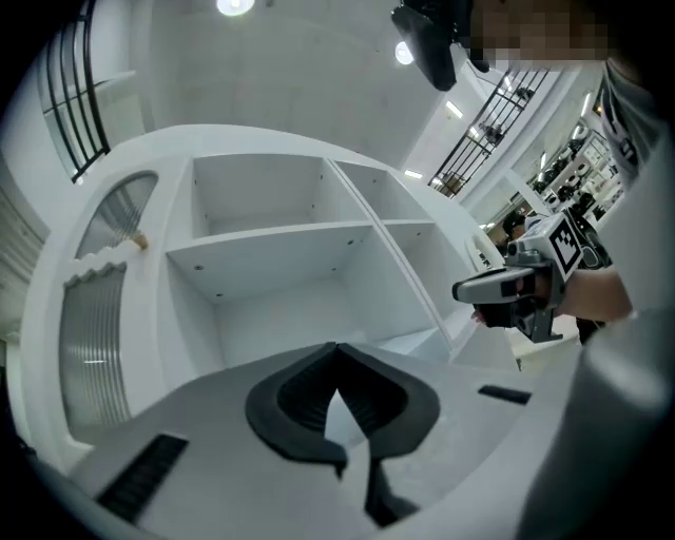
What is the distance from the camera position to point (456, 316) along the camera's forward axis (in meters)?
0.400

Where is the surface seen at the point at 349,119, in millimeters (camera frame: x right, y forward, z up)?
(330, 3260, 3868)

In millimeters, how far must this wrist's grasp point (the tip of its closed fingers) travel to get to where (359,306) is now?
354

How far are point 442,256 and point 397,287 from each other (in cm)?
29.2

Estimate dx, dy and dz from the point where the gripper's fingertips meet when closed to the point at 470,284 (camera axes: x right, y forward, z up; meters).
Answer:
(0.156, 0.050, 0.033)

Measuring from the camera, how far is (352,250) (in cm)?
41.2

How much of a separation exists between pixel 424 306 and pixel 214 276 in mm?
405

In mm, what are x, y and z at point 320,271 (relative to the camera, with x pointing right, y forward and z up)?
(-48, 447, -12)

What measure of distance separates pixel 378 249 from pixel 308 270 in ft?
0.606

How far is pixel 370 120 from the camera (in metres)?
3.256

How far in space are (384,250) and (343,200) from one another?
19.2 cm

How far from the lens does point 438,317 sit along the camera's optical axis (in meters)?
0.272

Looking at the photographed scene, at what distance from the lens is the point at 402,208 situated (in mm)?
579

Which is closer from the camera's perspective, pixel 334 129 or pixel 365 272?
pixel 365 272

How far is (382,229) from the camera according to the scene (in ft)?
1.143

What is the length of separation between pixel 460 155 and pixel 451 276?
4.330 meters

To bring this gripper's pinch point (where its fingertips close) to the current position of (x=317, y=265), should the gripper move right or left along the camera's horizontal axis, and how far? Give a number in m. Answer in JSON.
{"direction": "left", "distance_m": 0.057}

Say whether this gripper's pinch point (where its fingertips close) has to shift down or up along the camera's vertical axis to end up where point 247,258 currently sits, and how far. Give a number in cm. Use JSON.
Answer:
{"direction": "up", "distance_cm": 6.9}

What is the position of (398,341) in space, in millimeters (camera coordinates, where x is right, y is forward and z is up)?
(126, 299, -152)

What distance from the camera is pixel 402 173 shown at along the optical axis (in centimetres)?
154.7

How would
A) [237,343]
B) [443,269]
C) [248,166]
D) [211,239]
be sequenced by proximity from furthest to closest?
[443,269]
[248,166]
[237,343]
[211,239]

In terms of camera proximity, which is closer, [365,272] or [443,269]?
[365,272]

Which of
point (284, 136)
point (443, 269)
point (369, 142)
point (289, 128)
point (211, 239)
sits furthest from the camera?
point (369, 142)

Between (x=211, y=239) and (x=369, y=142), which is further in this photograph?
(x=369, y=142)

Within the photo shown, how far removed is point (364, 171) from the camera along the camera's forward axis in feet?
1.829

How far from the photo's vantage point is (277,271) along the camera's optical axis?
352 mm

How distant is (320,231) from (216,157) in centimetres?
36.7
